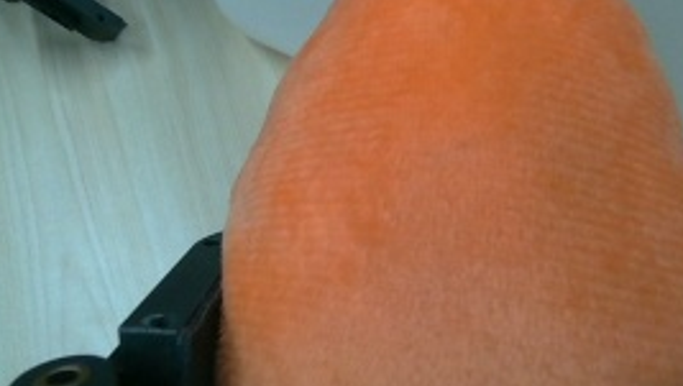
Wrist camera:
3D distance between the orange plush at (469, 233) and point (200, 39):
26.8 cm
the orange plush at (469, 233) depth estimate:
6.4 cm
depth of point (67, 264):
25.5 cm
point (167, 164) depth:
27.3 cm
point (200, 39) depth value:
30.2 cm
point (441, 351) vs point (57, 139) nearer:
point (441, 351)
range to point (640, 154):
6.7 cm
